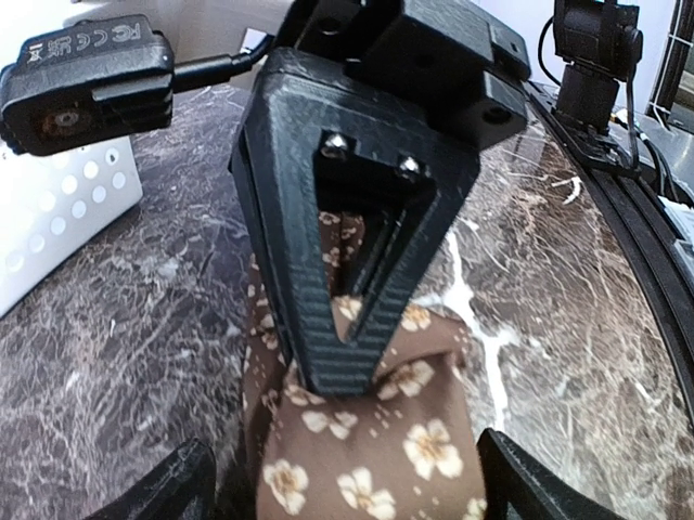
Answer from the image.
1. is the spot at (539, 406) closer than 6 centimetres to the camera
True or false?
False.
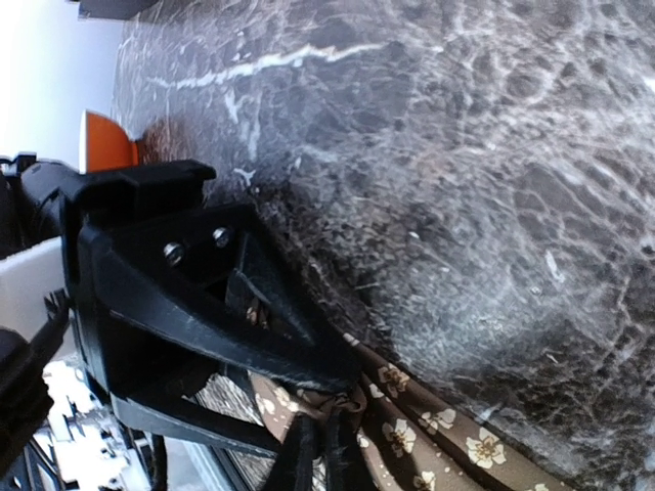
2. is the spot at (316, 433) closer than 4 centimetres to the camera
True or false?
False.
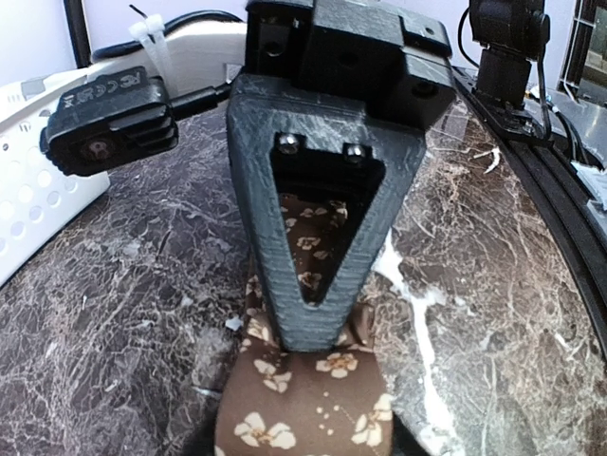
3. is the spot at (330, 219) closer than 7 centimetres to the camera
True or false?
False.
